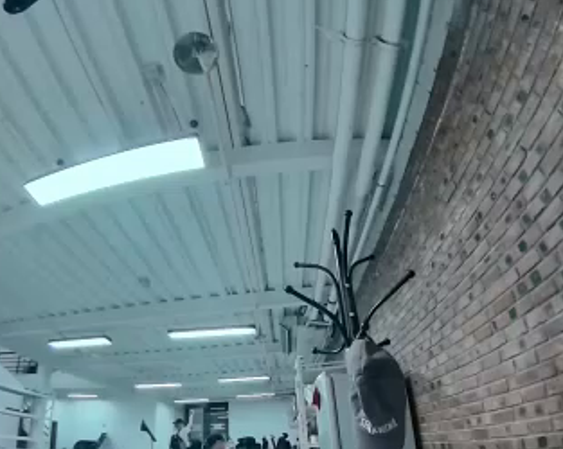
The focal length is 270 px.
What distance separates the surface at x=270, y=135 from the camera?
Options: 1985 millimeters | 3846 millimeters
1985 millimeters
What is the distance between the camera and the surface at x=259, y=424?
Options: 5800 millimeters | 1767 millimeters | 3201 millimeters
3201 millimeters
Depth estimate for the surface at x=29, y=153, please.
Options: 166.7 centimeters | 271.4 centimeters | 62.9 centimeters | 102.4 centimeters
166.7 centimeters
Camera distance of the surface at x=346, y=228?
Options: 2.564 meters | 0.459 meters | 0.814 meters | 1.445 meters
0.814 meters
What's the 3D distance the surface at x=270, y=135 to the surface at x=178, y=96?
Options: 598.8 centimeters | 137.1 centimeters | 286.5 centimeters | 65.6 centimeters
65.6 centimeters
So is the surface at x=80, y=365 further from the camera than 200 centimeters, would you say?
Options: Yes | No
Yes
